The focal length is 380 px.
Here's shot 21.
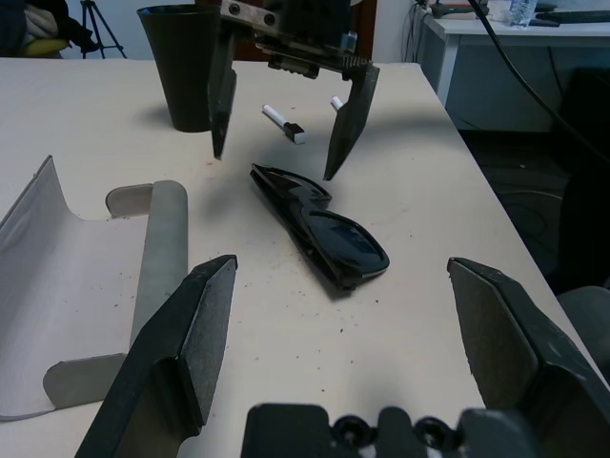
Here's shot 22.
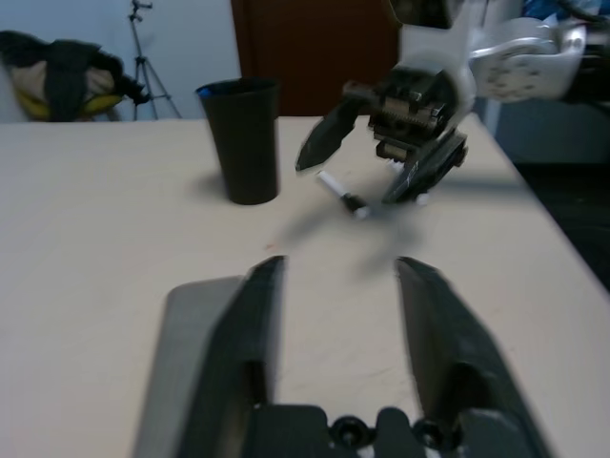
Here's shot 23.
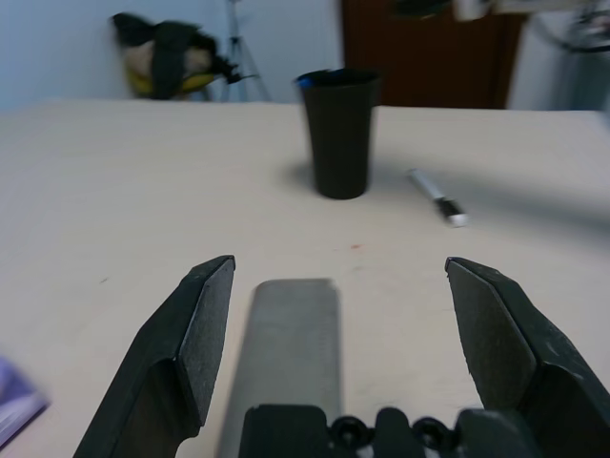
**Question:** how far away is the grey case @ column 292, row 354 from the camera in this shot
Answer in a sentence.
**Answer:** I'd estimate 20.1 cm.

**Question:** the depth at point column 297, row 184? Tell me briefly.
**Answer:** About 42.9 cm.

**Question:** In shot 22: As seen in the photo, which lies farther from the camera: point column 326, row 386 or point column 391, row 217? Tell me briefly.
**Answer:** Point column 391, row 217, by depth.

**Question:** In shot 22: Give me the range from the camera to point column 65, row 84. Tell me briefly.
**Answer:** Estimated at 133.2 cm.

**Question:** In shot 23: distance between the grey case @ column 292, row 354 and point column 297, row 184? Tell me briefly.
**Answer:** Straight line: 25.7 cm.

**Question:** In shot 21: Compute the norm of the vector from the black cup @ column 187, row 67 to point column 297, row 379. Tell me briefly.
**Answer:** ~32.1 cm

